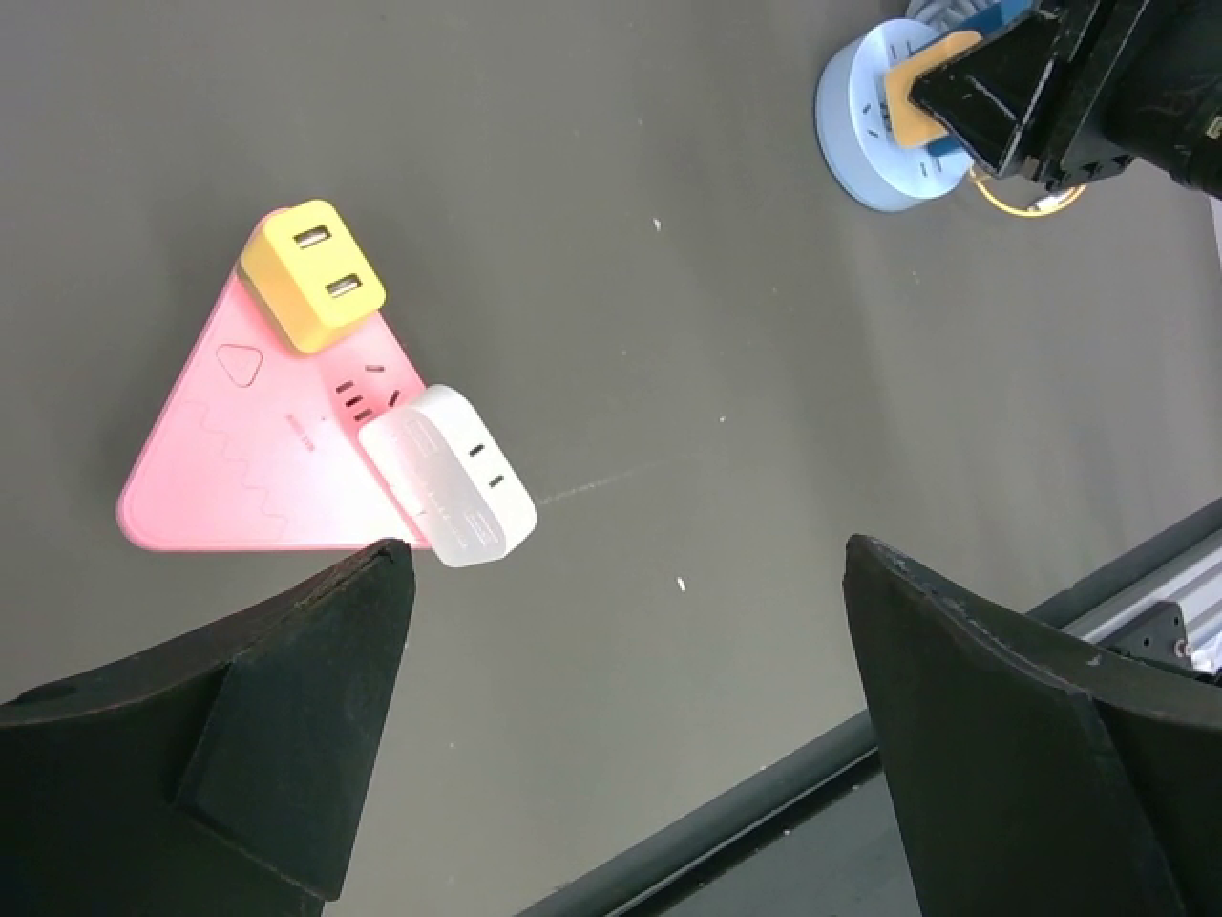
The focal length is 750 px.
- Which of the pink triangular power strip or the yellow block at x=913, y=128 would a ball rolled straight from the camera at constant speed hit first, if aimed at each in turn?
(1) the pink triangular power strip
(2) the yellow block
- 1
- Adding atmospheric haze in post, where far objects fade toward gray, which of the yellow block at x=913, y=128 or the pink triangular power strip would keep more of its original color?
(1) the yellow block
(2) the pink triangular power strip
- 2
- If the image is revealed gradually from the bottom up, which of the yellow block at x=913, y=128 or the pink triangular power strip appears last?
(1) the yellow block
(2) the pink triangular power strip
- 1
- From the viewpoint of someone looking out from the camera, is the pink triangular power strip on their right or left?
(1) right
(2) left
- 2
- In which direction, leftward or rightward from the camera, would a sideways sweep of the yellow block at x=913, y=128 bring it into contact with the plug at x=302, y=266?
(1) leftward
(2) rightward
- 1
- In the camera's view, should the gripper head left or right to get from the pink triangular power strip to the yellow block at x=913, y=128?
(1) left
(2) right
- 2
